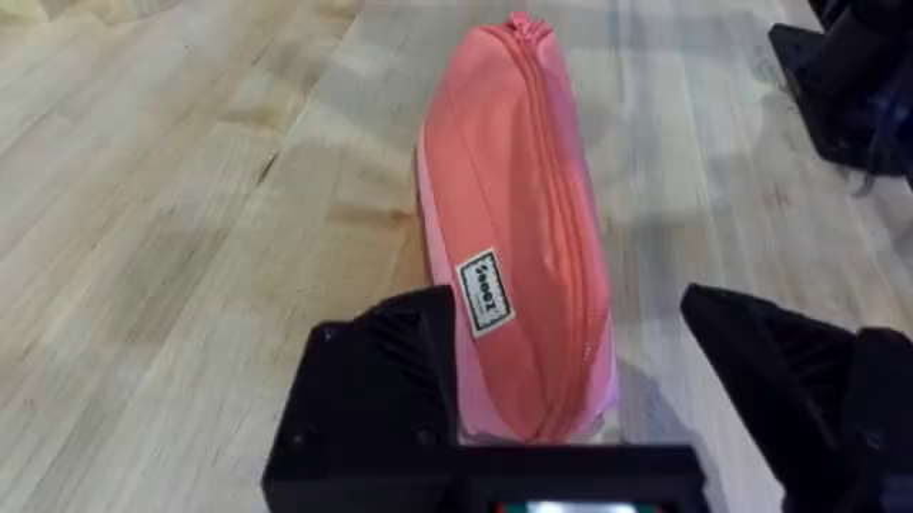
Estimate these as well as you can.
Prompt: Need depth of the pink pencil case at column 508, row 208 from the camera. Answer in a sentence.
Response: In this image, the depth of the pink pencil case at column 508, row 208 is roughly 211 mm.

